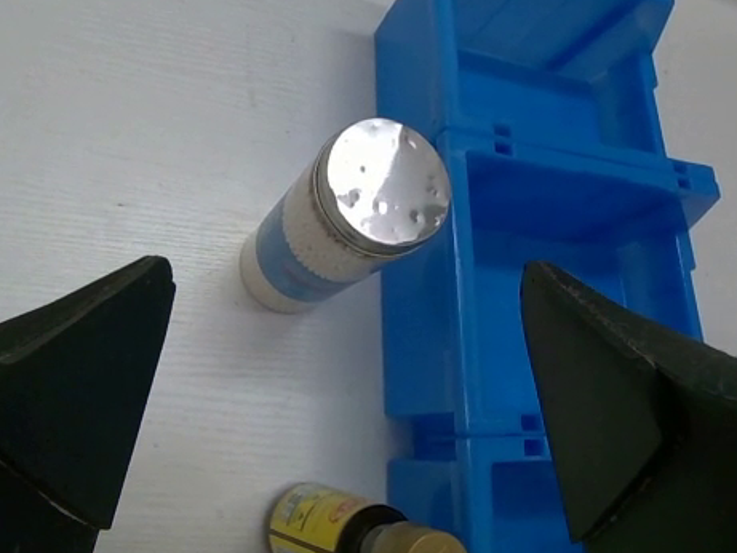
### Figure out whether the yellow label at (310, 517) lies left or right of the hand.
Left

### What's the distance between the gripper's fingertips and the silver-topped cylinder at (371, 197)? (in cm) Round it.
11 centimetres

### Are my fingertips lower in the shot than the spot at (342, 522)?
No

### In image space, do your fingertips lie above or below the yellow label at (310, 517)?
Above

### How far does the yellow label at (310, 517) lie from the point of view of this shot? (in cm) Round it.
28 centimetres

